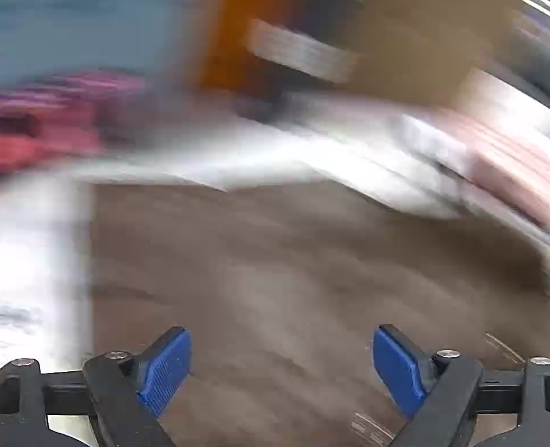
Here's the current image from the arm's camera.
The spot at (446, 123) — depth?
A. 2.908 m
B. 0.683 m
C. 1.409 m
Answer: B.
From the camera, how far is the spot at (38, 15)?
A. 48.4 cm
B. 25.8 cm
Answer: B.
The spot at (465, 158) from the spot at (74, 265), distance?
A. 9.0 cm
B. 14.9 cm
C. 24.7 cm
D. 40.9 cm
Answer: D.
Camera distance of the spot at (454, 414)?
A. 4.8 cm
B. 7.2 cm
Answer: B.
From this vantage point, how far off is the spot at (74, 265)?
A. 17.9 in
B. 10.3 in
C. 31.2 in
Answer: B.
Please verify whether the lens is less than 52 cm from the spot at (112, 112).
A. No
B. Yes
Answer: B.
